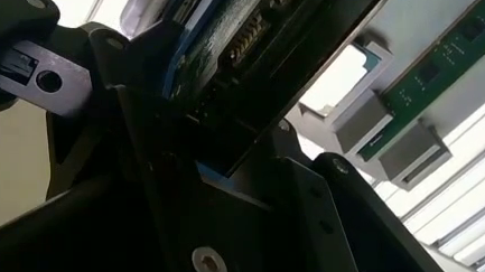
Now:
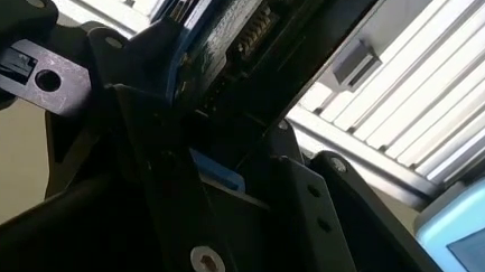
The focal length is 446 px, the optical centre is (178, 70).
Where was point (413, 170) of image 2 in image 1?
[475, 270]
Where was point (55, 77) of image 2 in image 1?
moved
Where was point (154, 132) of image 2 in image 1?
on the gripper
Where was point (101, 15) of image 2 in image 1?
hidden
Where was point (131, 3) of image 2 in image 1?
hidden
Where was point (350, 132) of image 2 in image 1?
hidden
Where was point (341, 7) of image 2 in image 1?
moved
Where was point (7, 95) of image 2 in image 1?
on the gripper
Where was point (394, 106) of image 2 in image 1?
[455, 198]
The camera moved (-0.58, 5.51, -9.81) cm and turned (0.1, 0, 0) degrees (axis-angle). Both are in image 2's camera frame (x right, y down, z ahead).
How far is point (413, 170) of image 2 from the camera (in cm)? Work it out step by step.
Match in image 1: (475, 270)
Lens distortion: too large to triangulate
Depth by eye ~ 43.0 cm
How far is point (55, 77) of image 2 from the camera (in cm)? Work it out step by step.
Match in image 1: it moved, so can't triangulate
Depth by eye ~ 10.7 cm
